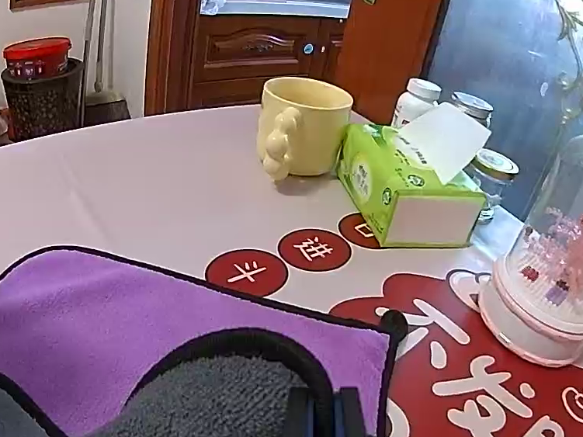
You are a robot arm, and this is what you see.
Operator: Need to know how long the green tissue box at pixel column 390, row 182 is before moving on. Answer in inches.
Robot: 5.9 inches
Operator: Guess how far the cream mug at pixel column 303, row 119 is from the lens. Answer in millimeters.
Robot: 435 millimeters
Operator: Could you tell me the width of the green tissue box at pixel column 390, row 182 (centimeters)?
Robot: 8.2 centimeters
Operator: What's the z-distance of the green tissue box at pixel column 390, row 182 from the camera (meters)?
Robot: 0.395 meters
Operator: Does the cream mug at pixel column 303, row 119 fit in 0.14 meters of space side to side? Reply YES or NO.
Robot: YES
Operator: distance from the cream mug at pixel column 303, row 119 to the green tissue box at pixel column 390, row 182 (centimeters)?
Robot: 11.0 centimeters
